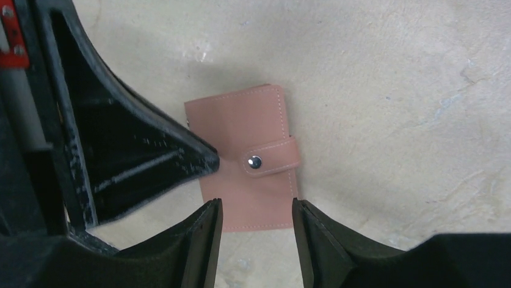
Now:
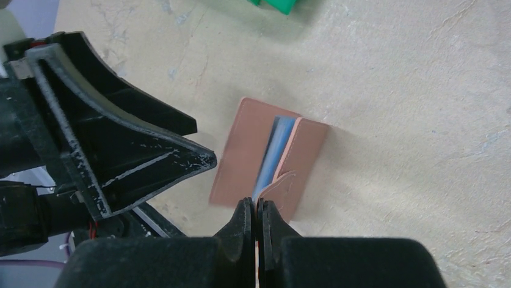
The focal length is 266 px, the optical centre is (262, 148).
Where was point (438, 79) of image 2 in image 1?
[393, 37]
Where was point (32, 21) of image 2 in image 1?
out of view
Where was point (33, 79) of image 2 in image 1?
moved
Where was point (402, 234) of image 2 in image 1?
[356, 212]
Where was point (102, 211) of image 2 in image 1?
moved
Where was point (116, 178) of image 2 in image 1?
moved
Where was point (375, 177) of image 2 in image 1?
[326, 153]
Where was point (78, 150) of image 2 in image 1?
moved
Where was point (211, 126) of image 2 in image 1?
hidden
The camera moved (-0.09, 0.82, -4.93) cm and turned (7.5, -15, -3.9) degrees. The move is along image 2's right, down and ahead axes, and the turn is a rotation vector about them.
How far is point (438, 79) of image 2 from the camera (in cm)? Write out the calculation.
In image 1: (393, 37)
Lens distortion: small
With the camera's turn undone = (393, 37) rotated by (-7.5, 15, 3.9) degrees = (493, 72)
Disparity in x = 493 − 438 = 55 px
Pixels from centre = 493 − 262 = 231 px
Depth = (focal length × move right − pixels from centre × move ahead) ÷ disparity = (266 × (-0.09) − 231 × (-4.93)) ÷ 55 = (-23.94 − (-1138.83)) ÷ 55 = 1114.89 ÷ 55 = 20.3 cm
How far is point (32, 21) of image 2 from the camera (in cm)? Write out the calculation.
In image 1: out of view, so can't triangulate
Depth by eye ≈ 48.0 cm
